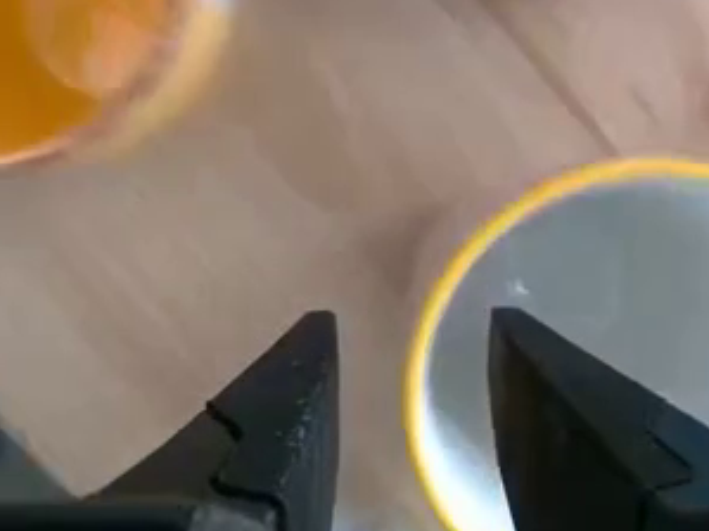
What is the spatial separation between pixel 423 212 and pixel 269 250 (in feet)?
0.166

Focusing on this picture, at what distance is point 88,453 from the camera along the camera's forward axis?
258 millimetres

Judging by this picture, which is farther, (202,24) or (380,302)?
(380,302)

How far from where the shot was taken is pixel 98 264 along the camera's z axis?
0.248m

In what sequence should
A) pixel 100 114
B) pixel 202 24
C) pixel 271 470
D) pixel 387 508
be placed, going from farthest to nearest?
1. pixel 387 508
2. pixel 202 24
3. pixel 100 114
4. pixel 271 470

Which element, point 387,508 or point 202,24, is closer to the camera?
point 202,24

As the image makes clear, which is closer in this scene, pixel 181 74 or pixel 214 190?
pixel 181 74

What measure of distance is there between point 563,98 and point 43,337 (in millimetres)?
200

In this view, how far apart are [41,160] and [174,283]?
0.369 feet

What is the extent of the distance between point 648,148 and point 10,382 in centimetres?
23.9

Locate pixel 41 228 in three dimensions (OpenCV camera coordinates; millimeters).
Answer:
(-101, -12, 246)

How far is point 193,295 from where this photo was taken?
0.249 metres

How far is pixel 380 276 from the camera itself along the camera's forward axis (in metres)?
0.248

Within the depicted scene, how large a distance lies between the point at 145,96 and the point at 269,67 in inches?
4.04

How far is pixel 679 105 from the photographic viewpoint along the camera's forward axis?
0.925ft

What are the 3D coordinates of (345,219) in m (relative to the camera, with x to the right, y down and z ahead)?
(-0.003, -0.015, 0.245)

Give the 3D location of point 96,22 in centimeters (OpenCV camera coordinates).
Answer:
(-8.1, -7.6, 23.5)

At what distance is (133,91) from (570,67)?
0.192m

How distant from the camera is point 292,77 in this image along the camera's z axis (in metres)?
0.238

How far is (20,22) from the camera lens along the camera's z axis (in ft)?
0.751

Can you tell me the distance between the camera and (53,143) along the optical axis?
13.7 centimetres

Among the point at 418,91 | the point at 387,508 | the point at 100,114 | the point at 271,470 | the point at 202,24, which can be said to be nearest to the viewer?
the point at 271,470

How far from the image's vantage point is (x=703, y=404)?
0.572 feet
